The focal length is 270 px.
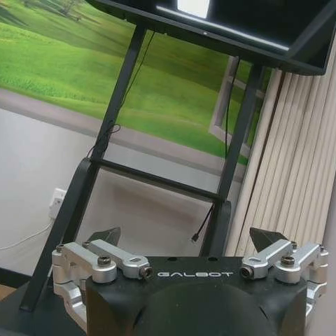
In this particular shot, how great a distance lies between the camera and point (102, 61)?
1229 millimetres

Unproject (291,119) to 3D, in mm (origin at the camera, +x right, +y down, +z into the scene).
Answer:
(513, -202, 1124)

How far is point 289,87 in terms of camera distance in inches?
44.96

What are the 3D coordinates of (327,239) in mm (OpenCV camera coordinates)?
(645, 287, 1083)

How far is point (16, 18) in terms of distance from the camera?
1219 mm

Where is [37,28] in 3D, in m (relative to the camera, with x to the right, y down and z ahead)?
(-0.576, -0.621, 1.222)

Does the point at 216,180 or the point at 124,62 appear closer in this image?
the point at 124,62

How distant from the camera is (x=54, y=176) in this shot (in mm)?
1166

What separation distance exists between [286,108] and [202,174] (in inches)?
17.52

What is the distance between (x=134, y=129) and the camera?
3.962ft

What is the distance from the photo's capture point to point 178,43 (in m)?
1.26

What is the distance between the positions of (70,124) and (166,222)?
1.950 ft

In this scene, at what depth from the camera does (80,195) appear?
0.94 meters

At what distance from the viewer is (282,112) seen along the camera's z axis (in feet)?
3.69

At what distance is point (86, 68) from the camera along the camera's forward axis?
122.0 centimetres

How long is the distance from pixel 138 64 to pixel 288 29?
623 mm

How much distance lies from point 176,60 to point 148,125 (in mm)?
330

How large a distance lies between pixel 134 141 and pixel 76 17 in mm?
625

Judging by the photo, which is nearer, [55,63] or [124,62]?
[124,62]

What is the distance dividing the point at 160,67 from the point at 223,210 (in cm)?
70.8
